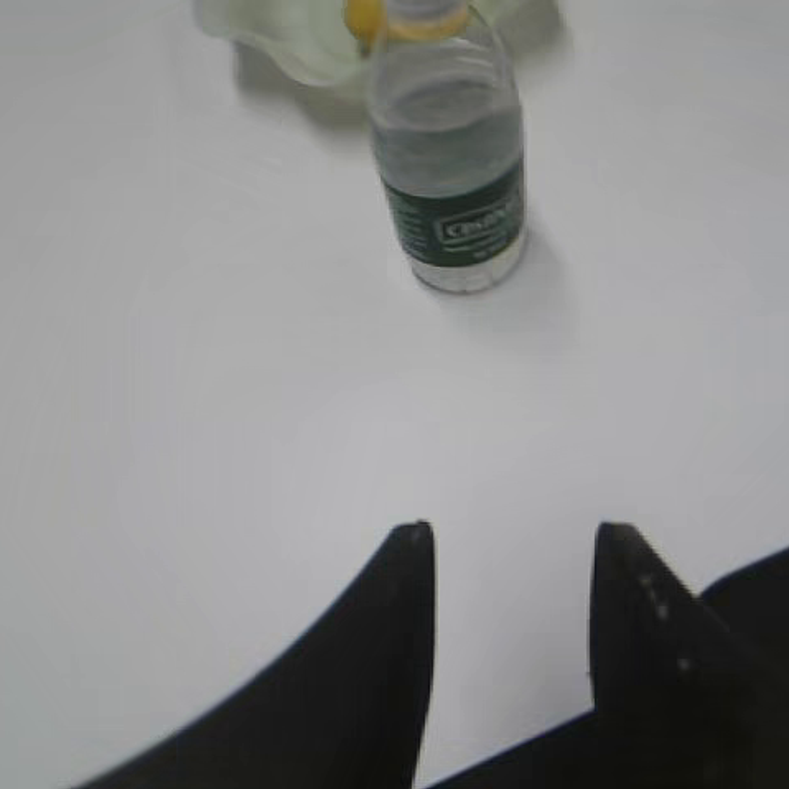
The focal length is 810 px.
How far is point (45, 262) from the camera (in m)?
0.418
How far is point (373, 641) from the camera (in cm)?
8.4
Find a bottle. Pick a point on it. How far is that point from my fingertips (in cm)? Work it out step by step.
Where the fingertips would meet: pixel (511, 604), depth ≈ 12.0 cm
Bottle: pixel (443, 94), depth ≈ 28.9 cm
Ahead = object depth − fingertip depth = 28.9 − 12.0 = 16.9 cm
Right of the fingertips ≈ -2.0 cm
Down from the fingertips ≈ -13.2 cm
Distance = √(ahead² + right² + down²) = √(16.9² + (-2.0)² + (-13.2)²) = 21.5 cm
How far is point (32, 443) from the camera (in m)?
0.370
